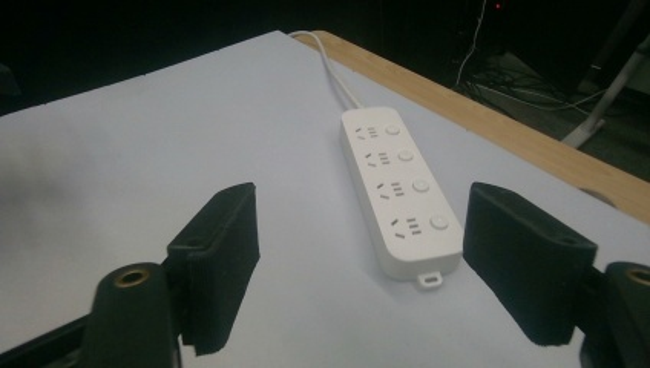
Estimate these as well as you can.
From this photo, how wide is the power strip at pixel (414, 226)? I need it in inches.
roughly 2.9 inches
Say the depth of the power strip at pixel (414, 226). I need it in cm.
roughly 27.4 centimeters
